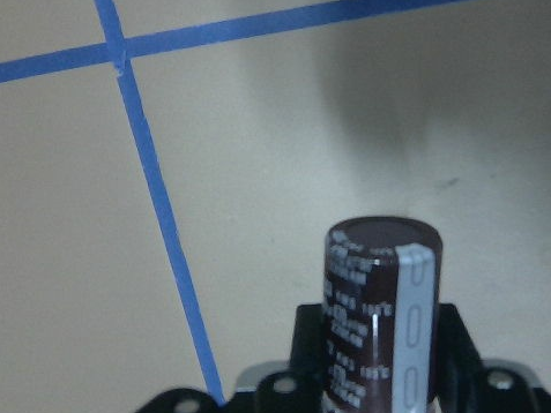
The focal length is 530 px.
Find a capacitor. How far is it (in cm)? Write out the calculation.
Pixel: (382, 258)
Endpoints: (323, 316), (435, 321)
Size in pixels = √((435 − 323)² + (321 − 316)²) = 112 px
Actual size ≈ 3.0 cm
Distance = focal length × actual size / size in pixels = 530 × 3.0 / 112 = 14.2 cm
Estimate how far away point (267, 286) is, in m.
0.271
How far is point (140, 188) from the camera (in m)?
0.265
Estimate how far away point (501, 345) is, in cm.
26.4
